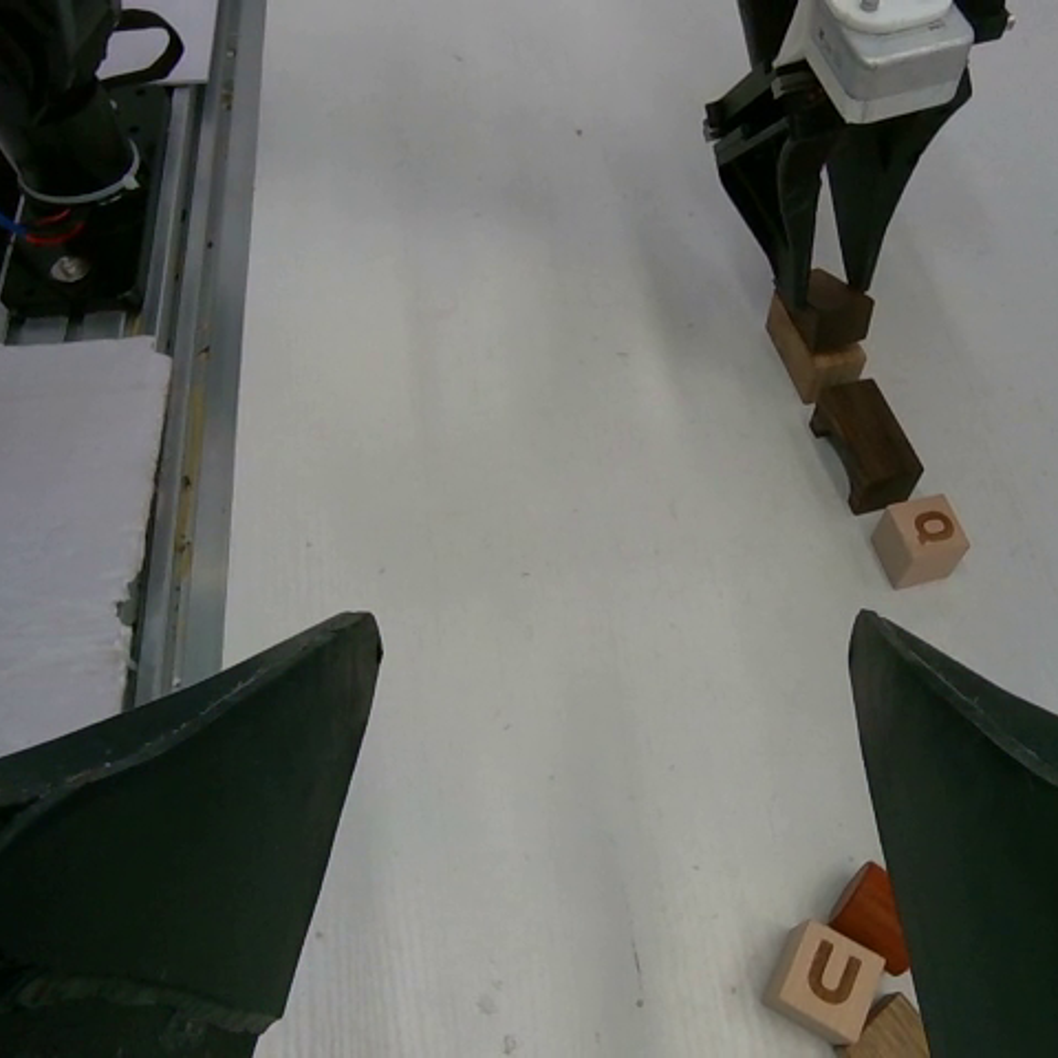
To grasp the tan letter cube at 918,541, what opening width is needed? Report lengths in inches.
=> 1.6 in.
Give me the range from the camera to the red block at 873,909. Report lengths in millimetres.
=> 309 mm.
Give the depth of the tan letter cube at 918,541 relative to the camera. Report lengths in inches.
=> 15.4 in.
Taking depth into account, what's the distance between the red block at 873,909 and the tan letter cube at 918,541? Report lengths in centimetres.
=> 16.1 cm.
